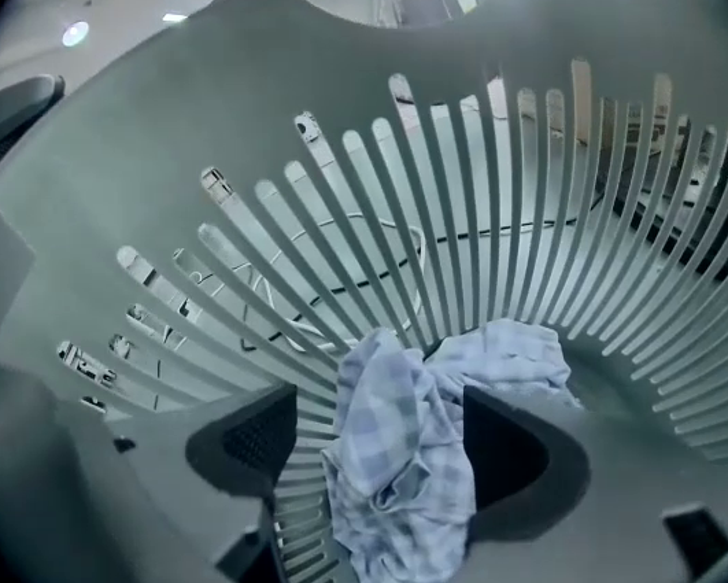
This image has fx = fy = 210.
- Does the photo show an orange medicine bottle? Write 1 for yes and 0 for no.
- 0
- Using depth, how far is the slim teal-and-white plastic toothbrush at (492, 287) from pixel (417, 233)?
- I can't tell, because I don't see any slim teal-and-white plastic toothbrush.
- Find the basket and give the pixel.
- (528, 200)
